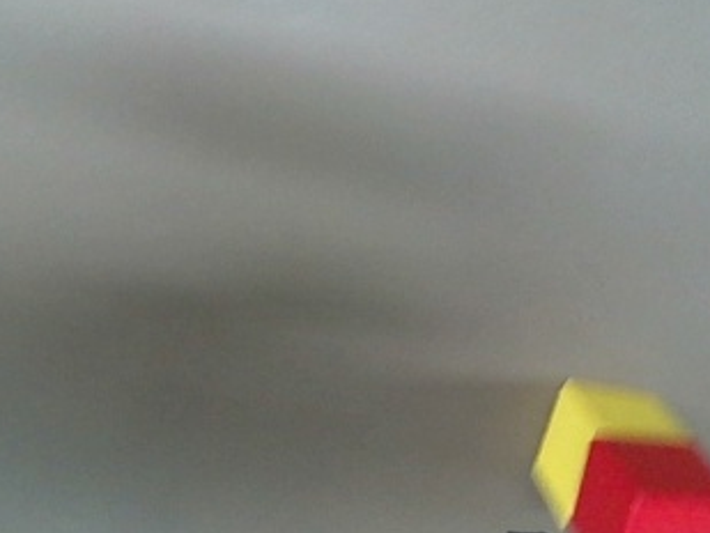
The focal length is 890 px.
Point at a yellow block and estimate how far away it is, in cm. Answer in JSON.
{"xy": [593, 412], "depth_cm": 40.9}
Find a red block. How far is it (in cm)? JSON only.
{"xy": [658, 522], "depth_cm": 33.9}
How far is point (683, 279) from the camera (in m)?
0.42
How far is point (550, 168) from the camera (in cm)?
40.1
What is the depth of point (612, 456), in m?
0.37
